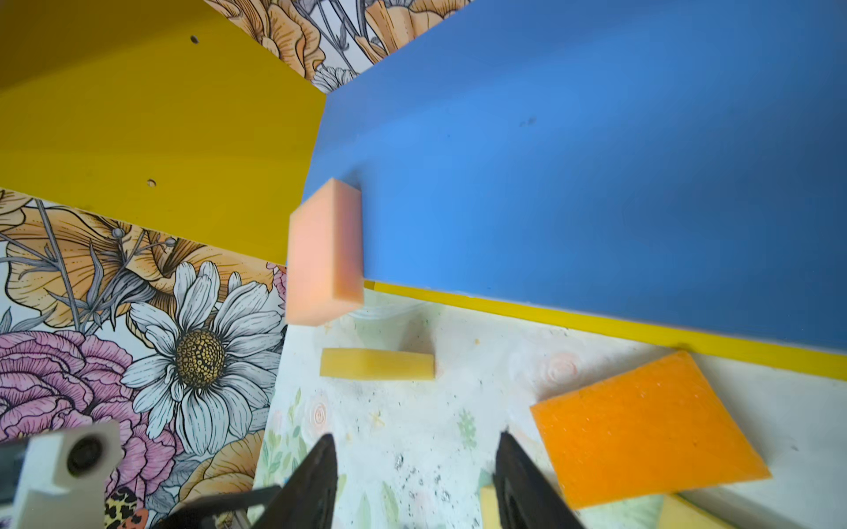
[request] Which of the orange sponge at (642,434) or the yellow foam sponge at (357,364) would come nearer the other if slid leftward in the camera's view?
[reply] the orange sponge
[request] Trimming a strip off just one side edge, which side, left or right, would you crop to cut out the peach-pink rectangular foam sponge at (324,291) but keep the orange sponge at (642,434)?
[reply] left
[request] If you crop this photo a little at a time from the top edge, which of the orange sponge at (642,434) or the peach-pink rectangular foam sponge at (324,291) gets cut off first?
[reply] the peach-pink rectangular foam sponge
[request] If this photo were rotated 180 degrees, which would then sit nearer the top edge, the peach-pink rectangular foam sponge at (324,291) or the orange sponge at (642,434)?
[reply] the orange sponge
